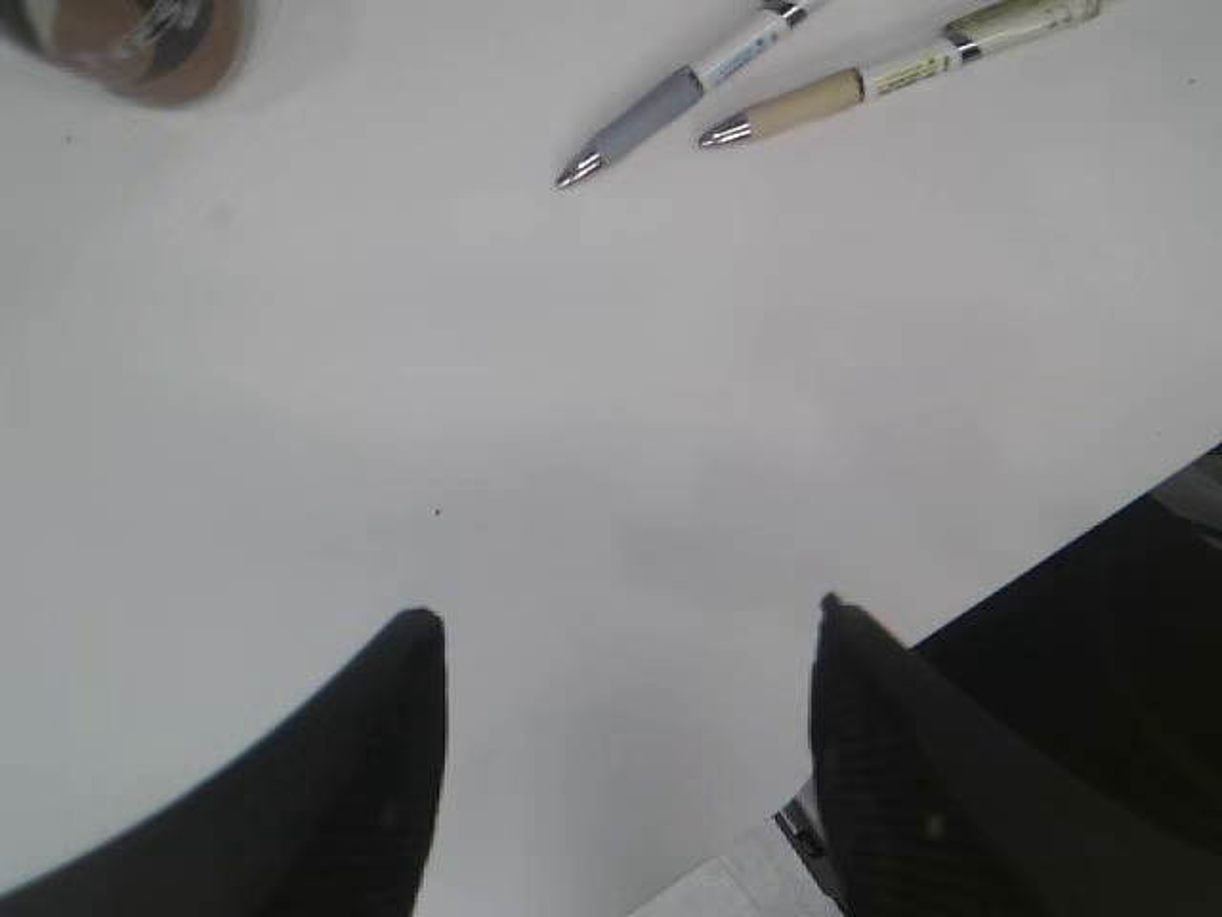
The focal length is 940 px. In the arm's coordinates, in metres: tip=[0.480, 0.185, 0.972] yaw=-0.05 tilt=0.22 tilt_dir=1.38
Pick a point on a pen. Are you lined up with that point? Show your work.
Pen: pixel (774, 119)
Spot straight below the gripper: (602, 428)
Offset right in the image ≈ 0.057 m
Offset up in the image ≈ 0.105 m
Image right, in the arm's axes = (cos(yaw), sin(yaw)) = (cos(-0.05), sin(-0.05)) = (0.999, -0.050)
Image up, in the arm's axes = (-sin(yaw), cos(yaw)) = (0.050, 0.999)
Move = offset right · image right + offset up · image up = 0.057 · (0.999, -0.050) + 0.105 · (0.050, 0.999) = (0.062, 0.102) m
Goal = tip + move = (0.480, 0.185) + (0.062, 0.102) = (0.542, 0.287) m
Length of the move = √(0.062² + 0.102²) = 0.119 m
Lined up (within 0.02 m)? 0.119 ≥ 0.02, so no
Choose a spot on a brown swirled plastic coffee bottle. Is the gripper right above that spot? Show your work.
Brown swirled plastic coffee bottle: pixel (163, 52)
Spot straight below the gripper: (602, 428)
Offset right in the image ≈ -0.122 m
Offset up in the image ≈ 0.113 m
Image right, in the arm's axes = (cos(yaw), sin(yaw)) = (cos(-0.05), sin(-0.05)) = (0.999, -0.050)
Image up, in the arm's axes = (-sin(yaw), cos(yaw)) = (0.050, 0.999)
Move = offset right · image right + offset up · image up = -0.122 · (0.999, -0.050) + 0.113 · (0.050, 0.999) = (-0.116, 0.119) m
Goal = tip + move = (0.480, 0.185) + (-0.116, 0.119) = (0.364, 0.304) m
Length of the move = √((-0.116)² + 0.119²) = 0.166 m
Lined up (within 0.02 m)? 0.166 ≥ 0.02, so no
